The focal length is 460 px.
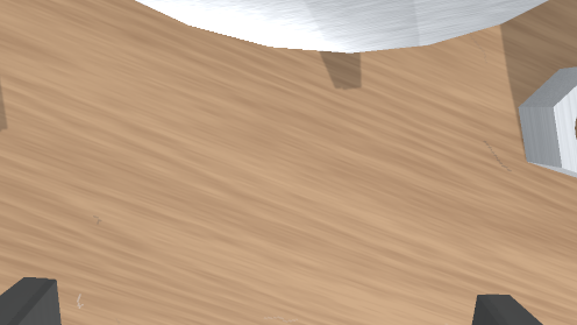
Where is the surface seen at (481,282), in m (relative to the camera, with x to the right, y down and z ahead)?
(0.066, 0.041, 0.161)

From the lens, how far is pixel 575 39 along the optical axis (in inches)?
6.11

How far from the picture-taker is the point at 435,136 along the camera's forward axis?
0.153 metres

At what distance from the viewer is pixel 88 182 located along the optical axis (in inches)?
5.55

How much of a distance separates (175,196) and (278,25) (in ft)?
0.200

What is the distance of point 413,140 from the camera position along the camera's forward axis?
6.00 inches

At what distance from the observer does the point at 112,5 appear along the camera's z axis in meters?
0.136

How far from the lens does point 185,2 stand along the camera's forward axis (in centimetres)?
12.4

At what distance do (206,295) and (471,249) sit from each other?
3.55 inches

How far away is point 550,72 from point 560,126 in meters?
0.025

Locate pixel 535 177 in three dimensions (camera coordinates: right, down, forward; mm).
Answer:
(83, 5, 159)

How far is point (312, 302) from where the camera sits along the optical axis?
154 millimetres

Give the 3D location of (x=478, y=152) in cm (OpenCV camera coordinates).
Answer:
(6.3, -0.3, 15.6)

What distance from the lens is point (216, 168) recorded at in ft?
0.477

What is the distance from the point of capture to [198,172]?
0.475 ft
